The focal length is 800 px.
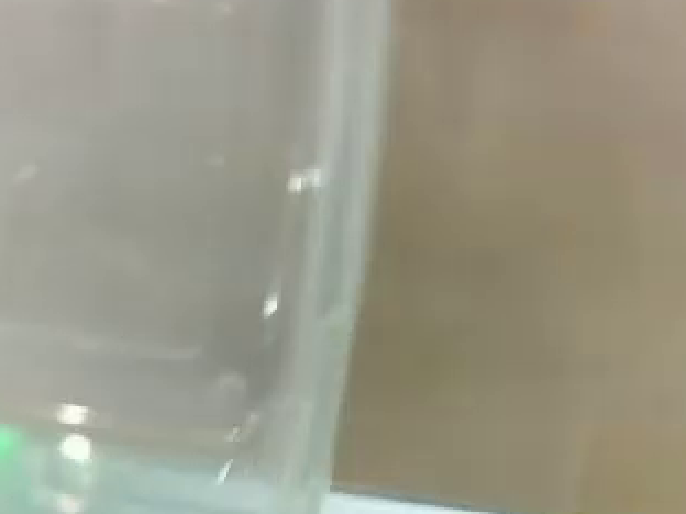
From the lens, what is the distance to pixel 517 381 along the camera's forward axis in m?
0.241

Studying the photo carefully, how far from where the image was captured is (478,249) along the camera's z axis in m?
0.228

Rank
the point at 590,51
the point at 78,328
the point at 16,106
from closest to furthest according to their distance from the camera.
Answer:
the point at 590,51 < the point at 16,106 < the point at 78,328

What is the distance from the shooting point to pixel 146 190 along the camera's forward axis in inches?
9.15

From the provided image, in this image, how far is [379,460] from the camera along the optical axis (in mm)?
257

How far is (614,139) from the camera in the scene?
0.211m

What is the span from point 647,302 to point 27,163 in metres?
0.192

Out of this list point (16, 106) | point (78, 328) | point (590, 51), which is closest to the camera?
point (590, 51)

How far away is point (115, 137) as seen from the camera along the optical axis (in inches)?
8.95

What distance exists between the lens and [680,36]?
0.198 meters

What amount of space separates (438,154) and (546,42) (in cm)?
4.3

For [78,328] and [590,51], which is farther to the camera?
[78,328]

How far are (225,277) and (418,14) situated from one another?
0.316 ft

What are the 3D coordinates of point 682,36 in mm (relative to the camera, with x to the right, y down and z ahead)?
(91, -61, 198)

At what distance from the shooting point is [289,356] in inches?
9.75

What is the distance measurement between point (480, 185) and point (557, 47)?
44 millimetres

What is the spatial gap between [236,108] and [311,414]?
0.098 meters

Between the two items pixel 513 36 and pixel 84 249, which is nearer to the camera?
pixel 513 36

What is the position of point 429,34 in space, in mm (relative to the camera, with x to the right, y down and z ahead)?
(24, -59, 207)

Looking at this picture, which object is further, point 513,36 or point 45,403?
point 45,403

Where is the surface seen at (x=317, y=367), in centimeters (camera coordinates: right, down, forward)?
(-0.8, 3.4, 24.6)

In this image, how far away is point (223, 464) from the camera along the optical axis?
0.266 metres

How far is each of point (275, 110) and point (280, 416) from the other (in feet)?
0.325
